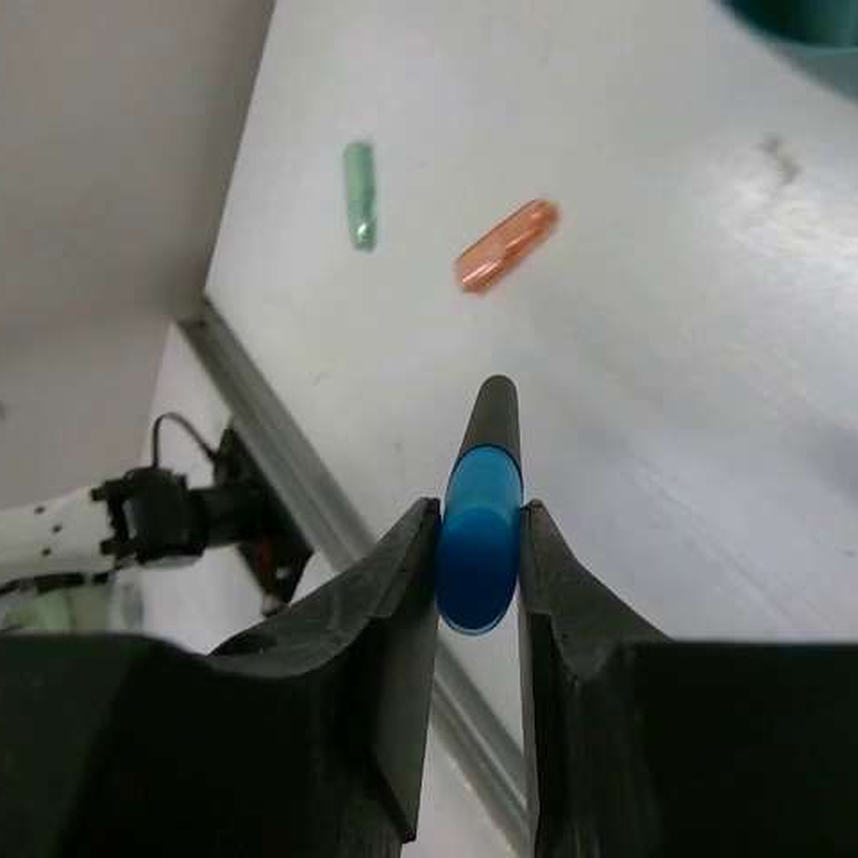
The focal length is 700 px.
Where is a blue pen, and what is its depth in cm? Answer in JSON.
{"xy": [478, 549], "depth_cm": 11.2}
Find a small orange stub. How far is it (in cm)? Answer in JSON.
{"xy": [524, 231], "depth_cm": 43.7}
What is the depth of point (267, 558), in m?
0.691
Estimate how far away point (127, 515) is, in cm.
59.3
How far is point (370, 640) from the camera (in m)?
0.078
